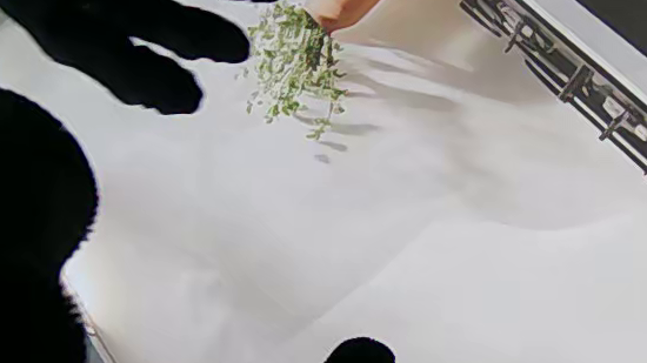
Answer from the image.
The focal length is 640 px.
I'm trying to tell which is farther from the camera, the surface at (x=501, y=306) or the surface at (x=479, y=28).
The surface at (x=479, y=28)
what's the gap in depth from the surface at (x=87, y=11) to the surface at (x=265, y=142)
40.5cm
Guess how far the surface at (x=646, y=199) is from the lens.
47.9cm
